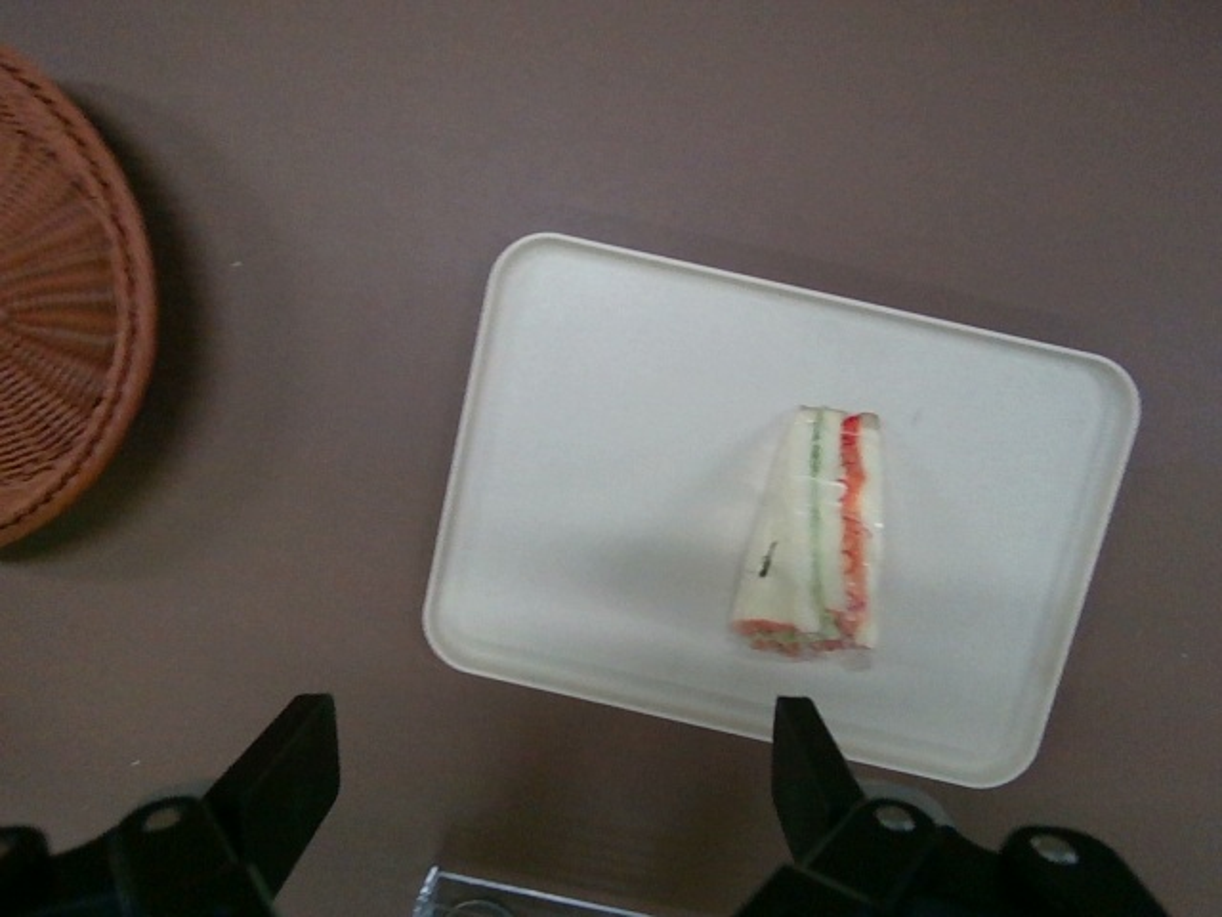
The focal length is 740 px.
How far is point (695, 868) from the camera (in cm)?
46.6
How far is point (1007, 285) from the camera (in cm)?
41.9
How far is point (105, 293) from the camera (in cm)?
43.1
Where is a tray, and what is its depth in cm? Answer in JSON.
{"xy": [638, 381], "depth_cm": 43.4}
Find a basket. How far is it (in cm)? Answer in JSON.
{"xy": [79, 300], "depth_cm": 43.3}
